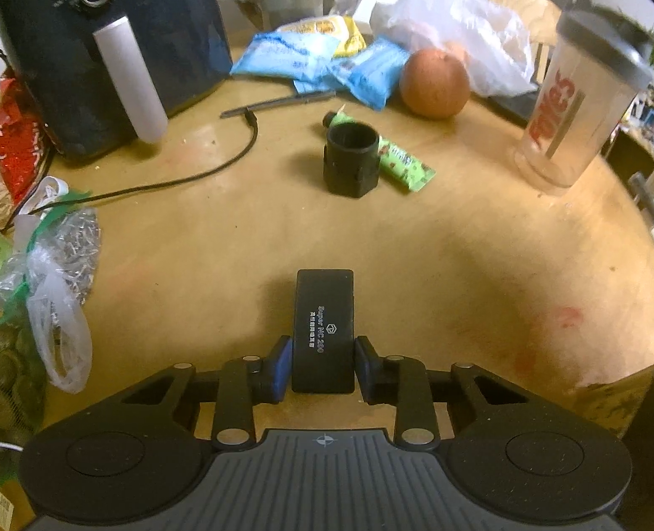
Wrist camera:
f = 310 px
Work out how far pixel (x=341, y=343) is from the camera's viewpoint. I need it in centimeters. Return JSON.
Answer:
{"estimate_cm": 14.9}
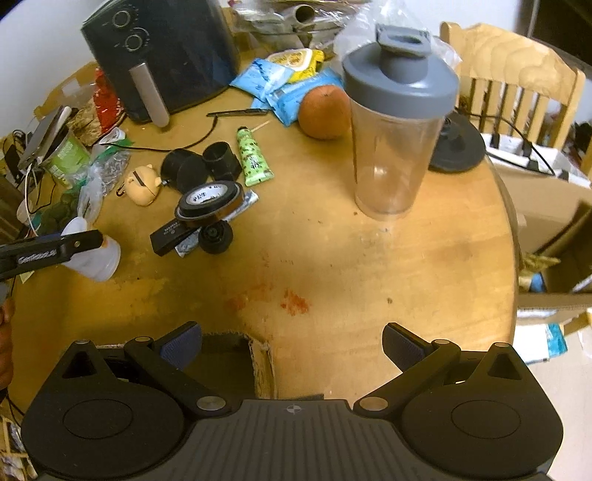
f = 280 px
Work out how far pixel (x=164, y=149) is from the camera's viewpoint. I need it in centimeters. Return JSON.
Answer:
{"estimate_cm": 42.4}
